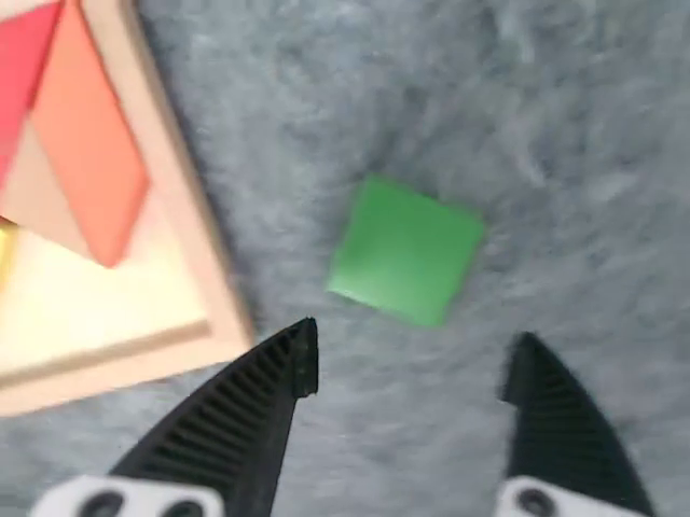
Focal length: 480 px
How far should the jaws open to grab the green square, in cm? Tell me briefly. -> To fit around the green square, the fingers should spread 3.6 centimeters.
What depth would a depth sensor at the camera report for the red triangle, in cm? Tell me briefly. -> The depth of the red triangle is 13.3 centimeters.
